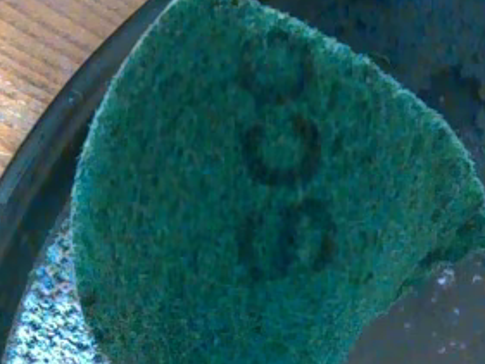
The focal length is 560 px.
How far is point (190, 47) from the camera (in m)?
0.071
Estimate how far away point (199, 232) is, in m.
0.070
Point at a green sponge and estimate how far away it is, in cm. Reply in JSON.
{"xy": [277, 190], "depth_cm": 7.0}
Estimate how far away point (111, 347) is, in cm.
7.1
